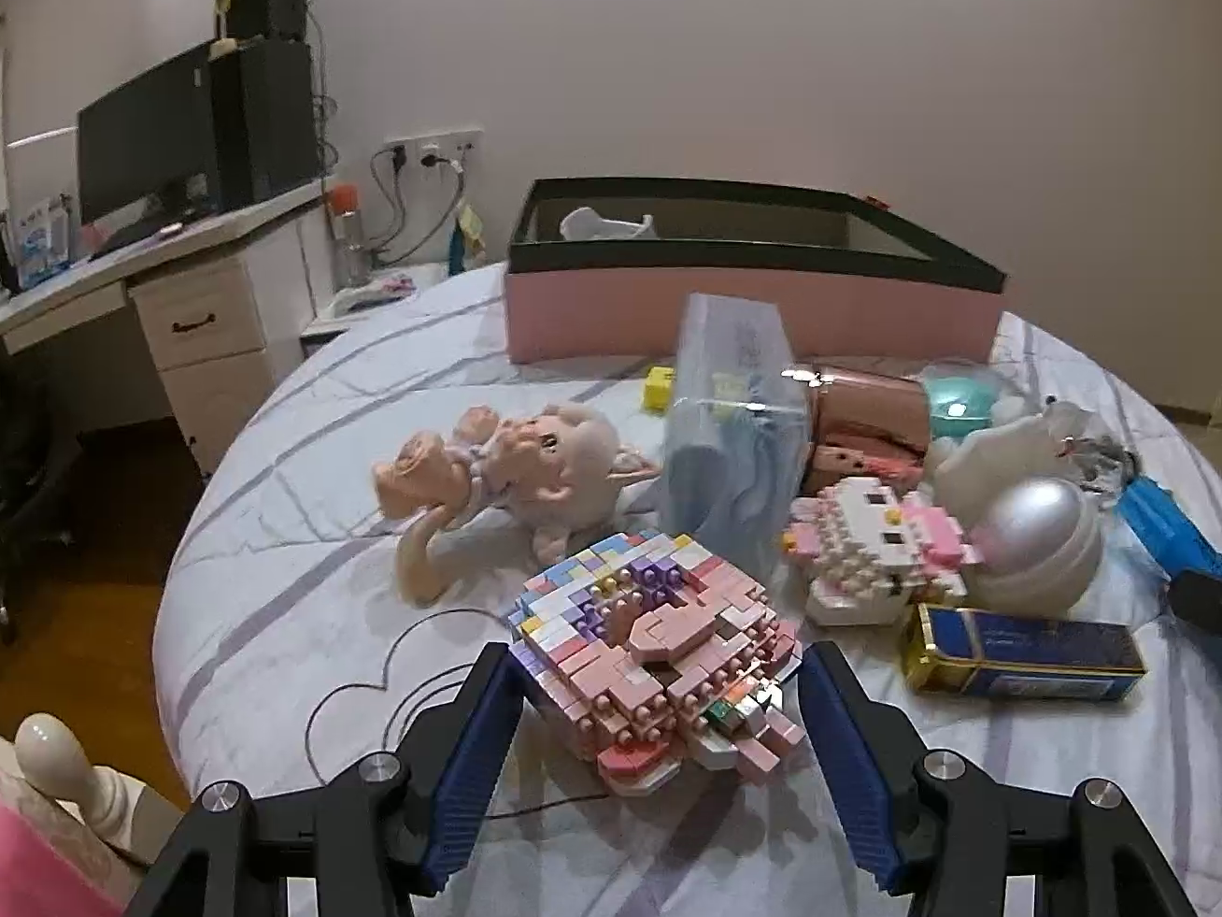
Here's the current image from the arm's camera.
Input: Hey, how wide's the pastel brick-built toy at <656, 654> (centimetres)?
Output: The pastel brick-built toy at <656, 654>: about 5.3 cm.
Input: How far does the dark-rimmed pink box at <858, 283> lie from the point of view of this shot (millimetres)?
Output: That's 267 mm.
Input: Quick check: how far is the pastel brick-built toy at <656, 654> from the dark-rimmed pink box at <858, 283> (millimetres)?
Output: Close to 240 mm.
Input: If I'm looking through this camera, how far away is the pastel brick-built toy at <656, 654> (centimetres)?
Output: Maybe 10.1 cm.
